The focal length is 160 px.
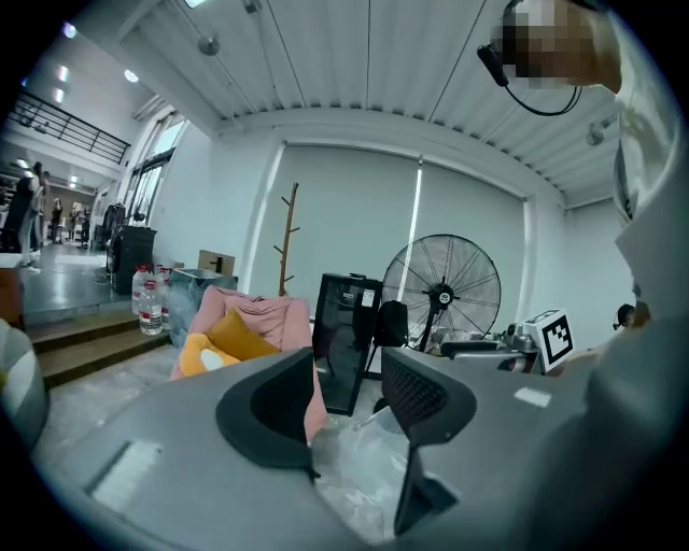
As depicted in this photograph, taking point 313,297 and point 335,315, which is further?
point 313,297

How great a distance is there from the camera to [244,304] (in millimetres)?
848

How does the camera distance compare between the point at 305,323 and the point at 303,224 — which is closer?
the point at 305,323

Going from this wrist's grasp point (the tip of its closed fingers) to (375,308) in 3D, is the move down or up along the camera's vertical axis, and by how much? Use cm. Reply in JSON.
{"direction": "down", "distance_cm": 15.7}

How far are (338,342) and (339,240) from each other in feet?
3.489

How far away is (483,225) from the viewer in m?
1.616

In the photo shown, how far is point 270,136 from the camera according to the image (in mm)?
1528

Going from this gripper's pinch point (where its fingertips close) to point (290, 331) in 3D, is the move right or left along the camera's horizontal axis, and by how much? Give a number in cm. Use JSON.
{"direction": "left", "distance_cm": 33.3}

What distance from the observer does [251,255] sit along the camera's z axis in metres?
1.690

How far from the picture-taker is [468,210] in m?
1.626

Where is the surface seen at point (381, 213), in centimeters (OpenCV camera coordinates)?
(37.1, -65.5, 167.9)

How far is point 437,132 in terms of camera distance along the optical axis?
4.426 feet

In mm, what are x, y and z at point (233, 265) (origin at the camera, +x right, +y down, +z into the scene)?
(-1225, -95, 1538)

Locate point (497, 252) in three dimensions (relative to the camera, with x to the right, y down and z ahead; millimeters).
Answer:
(1888, -273, 1602)

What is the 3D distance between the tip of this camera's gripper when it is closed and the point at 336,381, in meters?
1.137

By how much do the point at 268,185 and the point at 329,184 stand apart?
2.426 feet

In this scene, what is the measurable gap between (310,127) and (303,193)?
0.845 m

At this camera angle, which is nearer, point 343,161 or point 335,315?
point 335,315

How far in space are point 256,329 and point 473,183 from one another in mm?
2702

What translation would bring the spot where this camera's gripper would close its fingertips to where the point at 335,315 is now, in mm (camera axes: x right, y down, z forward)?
(-82, 207, 881)

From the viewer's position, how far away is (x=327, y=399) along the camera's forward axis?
101.5 centimetres

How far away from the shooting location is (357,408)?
109.3 centimetres

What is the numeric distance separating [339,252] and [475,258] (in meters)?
1.224

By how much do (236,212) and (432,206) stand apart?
2.208 meters

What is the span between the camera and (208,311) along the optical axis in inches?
27.04
